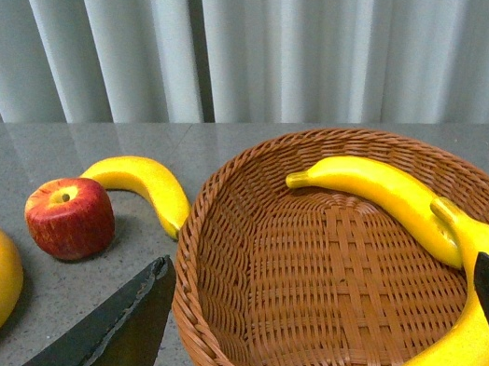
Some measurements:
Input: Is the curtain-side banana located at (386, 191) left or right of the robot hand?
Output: Hmm, right.
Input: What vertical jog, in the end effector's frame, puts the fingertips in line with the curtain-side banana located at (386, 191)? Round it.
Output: The gripper should go 12 centimetres down.
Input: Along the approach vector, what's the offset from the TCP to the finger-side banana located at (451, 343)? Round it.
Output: That'd be 5 centimetres.
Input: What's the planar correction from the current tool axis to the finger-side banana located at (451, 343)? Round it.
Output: You'd move 8 centimetres right and 11 centimetres down.
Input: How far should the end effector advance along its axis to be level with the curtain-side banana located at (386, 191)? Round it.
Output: Roughly 23 centimetres.
